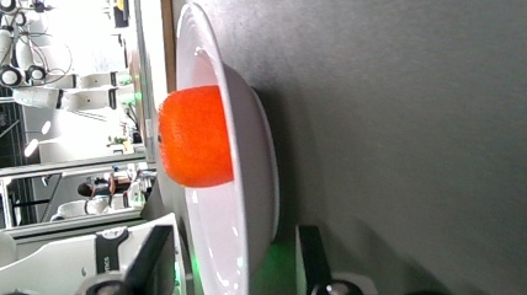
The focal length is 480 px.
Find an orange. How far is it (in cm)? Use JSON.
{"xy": [196, 135], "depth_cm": 27.5}
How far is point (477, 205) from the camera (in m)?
0.118
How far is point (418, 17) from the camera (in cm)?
13.5
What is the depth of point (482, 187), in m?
0.116
